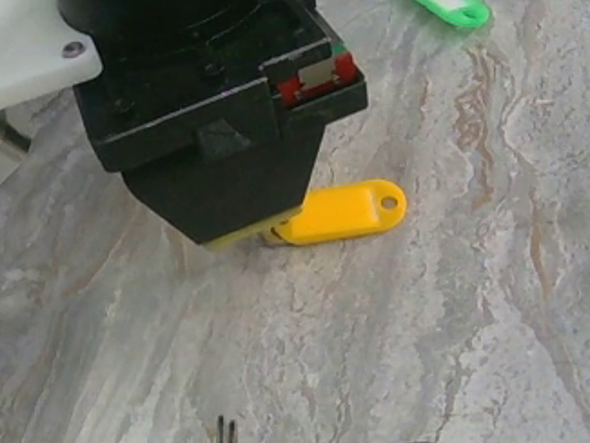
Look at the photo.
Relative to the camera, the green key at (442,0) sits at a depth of 30.7 cm.
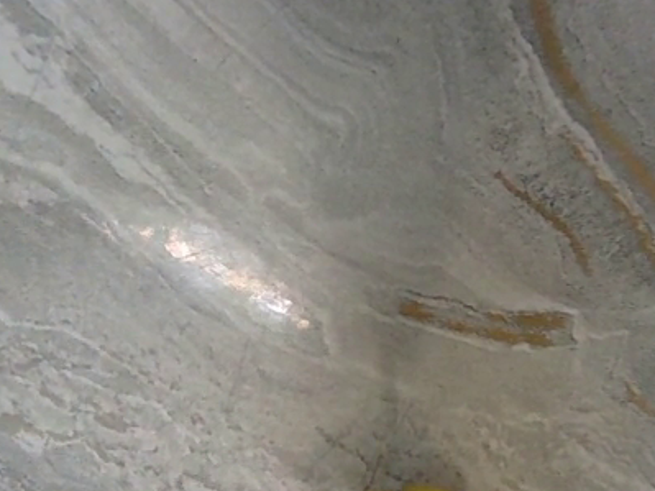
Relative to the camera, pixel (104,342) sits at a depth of 10.1 cm.
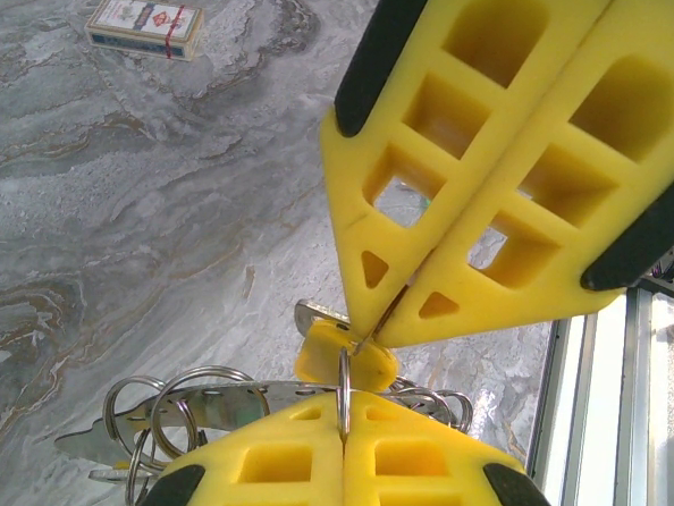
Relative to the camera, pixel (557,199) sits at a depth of 7.4 cm.
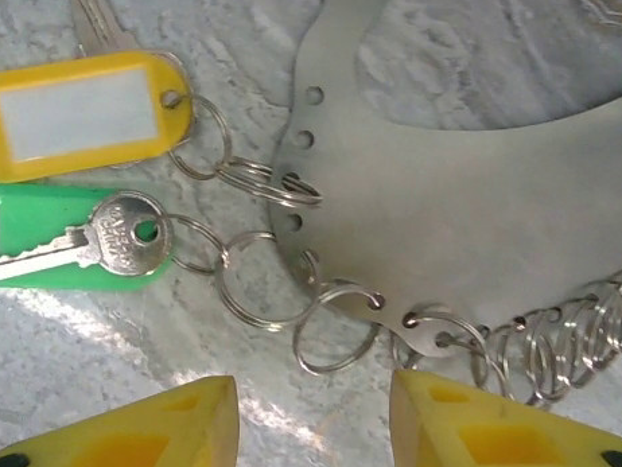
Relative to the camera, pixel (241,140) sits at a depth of 11.4 cm.
